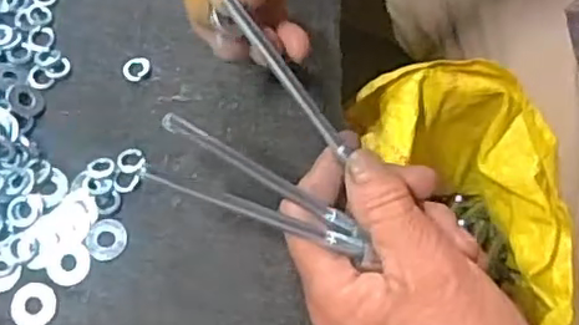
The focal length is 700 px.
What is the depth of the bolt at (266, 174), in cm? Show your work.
Endpoints: (162, 117), (360, 233)
Real size ≈ 8.8 cm
Size in the image = √((360 − 162)² + (233 − 117)²) = 229 px
Distance = focal length × real size ÷ size in the image = 700 × 8.8 ÷ 229 = 26.9 cm
